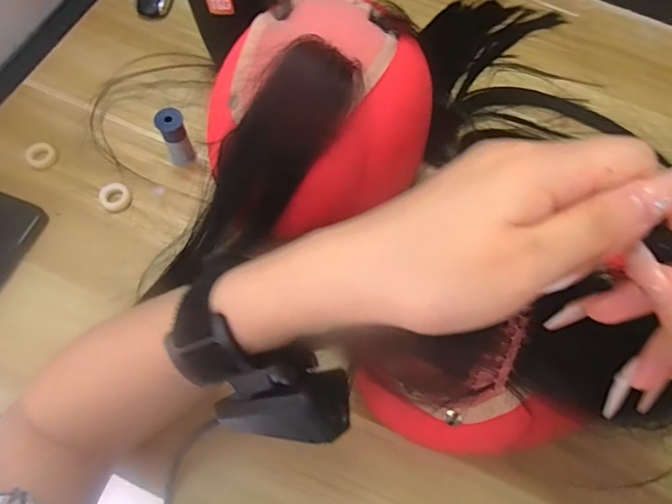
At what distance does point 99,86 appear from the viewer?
439mm

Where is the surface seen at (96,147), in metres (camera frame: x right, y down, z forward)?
(-0.210, -0.092, 0.418)

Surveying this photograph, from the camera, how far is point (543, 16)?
1.661 ft

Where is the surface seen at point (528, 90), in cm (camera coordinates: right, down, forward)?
(18.8, -15.8, 46.8)

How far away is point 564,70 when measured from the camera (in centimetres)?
47.7

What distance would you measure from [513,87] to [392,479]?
0.37 metres

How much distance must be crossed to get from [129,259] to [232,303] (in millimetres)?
219

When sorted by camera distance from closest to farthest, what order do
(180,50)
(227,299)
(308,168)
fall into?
(227,299)
(308,168)
(180,50)

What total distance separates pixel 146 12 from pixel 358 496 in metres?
0.48

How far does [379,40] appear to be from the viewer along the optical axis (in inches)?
12.67

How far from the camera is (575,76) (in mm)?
473

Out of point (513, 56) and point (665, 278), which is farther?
point (513, 56)

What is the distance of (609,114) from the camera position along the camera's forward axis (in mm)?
463

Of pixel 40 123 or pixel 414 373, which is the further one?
pixel 40 123

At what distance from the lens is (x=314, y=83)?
0.994 ft

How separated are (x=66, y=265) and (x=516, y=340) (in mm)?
336

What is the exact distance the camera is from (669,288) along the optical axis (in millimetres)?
164

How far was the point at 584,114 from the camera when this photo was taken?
46.2 cm

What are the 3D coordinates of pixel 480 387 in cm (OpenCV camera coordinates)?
(7.7, 7.2, 25.4)

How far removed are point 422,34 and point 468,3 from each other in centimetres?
7.8

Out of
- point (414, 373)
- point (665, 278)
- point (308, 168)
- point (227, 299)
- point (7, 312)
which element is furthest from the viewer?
point (7, 312)

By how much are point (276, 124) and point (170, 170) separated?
5.87 inches
